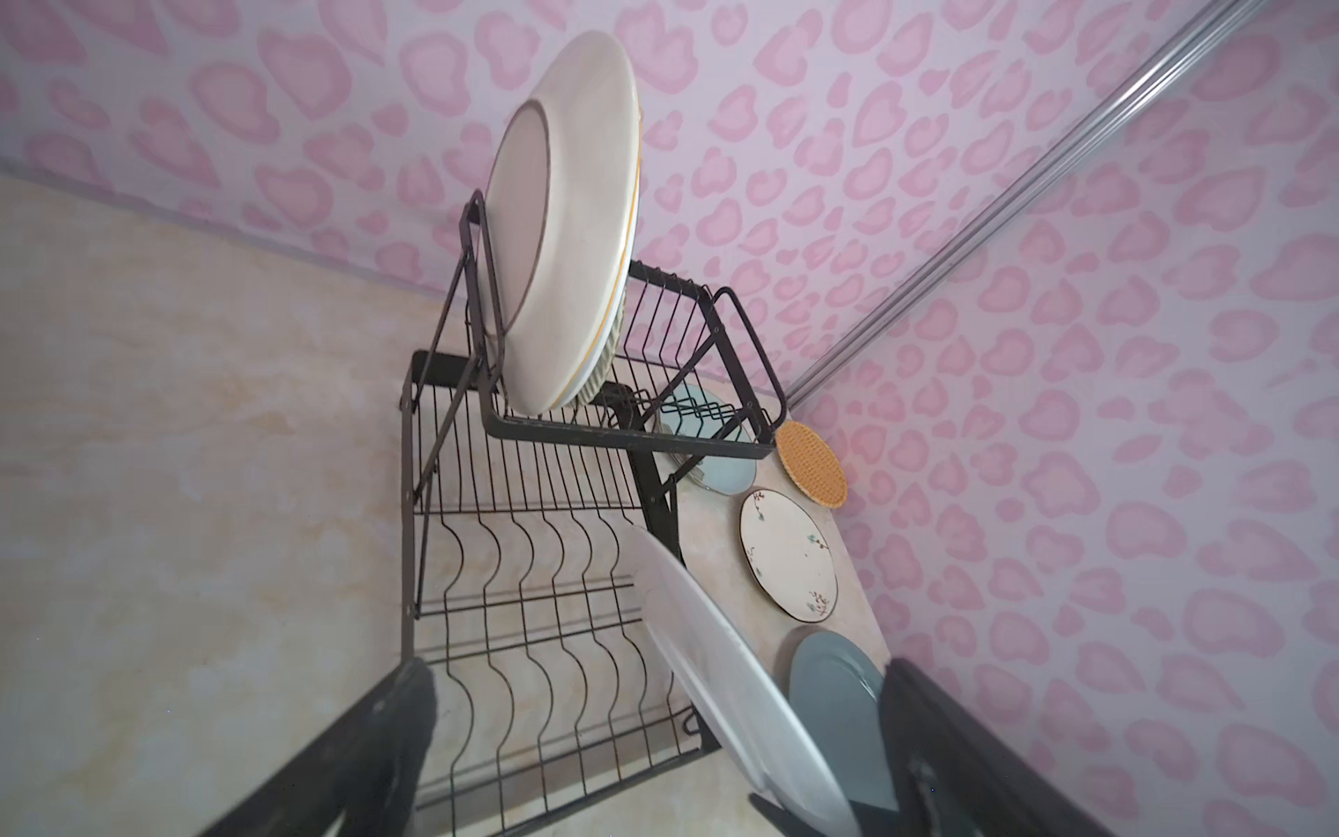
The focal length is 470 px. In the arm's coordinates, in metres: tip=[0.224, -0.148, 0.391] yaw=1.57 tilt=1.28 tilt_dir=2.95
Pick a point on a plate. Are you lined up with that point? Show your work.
Plate: at (717, 667)
Going straight down, the gripper lands at: (356, 836)
Offset right in the image ≈ 0.100 m
Offset up in the image ≈ 0.044 m
Image right, in the arm's axes = (cos(yaw), sin(yaw)) = (cos(1.57), sin(1.57)) = (0.001, 1.000)
Image up, in the arm's axes = (-sin(yaw), cos(yaw)) = (-1.000, 0.001)
Move = offset right · image right + offset up · image up = 0.100 · (0.001, 1.000) + 0.044 · (-1.000, 0.001) = (-0.044, 0.100) m
New position = tip + move = (0.224, -0.148) + (-0.044, 0.100) = (0.180, -0.048) m
Distance to move = √((-0.044)² + 0.100²) = 0.109 m
Lined up (within 0.02 m)? 0.109 ≥ 0.02, so no
